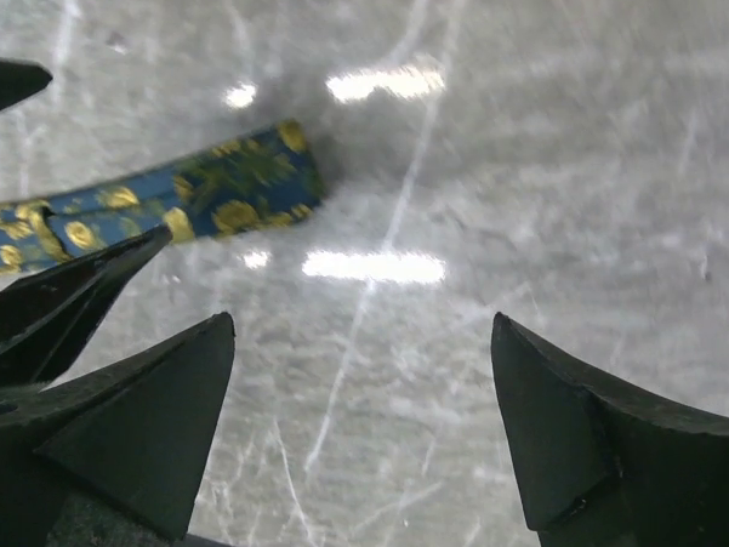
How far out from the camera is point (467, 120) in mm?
247

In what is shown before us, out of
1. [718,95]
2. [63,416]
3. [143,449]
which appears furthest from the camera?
[718,95]

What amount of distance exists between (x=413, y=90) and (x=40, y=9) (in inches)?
10.38

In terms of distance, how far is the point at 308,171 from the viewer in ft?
0.85

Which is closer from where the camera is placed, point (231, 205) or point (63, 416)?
point (63, 416)

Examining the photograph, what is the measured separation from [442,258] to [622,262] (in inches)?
3.74

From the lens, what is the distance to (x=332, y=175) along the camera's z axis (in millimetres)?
284

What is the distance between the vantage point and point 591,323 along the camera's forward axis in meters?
0.26

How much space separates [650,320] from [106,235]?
0.35 m

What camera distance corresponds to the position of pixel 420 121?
256mm

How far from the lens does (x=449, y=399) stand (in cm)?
30.4

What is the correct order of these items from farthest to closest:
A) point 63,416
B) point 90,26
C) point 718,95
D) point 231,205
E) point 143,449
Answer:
point 90,26, point 231,205, point 718,95, point 143,449, point 63,416

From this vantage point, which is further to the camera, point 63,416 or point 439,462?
point 439,462

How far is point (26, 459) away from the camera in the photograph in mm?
65

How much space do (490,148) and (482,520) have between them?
0.25 meters

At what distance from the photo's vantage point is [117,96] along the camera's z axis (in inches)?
12.60

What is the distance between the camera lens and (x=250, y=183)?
25.4 centimetres

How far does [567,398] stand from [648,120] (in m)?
0.19

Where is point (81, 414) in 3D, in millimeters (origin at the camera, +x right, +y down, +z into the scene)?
(-45, 23, 78)

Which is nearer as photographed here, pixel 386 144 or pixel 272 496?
pixel 386 144

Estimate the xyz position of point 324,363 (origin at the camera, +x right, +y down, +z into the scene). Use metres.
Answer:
(-0.027, 0.061, 0.330)

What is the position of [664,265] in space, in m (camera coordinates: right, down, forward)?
(0.152, -0.004, 0.236)

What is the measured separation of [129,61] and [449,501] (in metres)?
0.36
